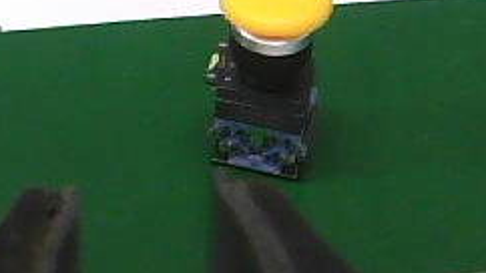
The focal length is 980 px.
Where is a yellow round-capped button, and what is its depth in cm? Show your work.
Position in the image: (274, 1)
Edges: (221, 2), (332, 2)
Size in pixels = 332 - 221 = 111 px
Actual size ≈ 3.7 cm
Depth = focal length × actual size / size in pixels = 980 × 3.7 / 111 = 32.7 cm
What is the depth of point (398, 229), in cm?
34.4
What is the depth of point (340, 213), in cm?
34.9
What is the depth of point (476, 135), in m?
0.379
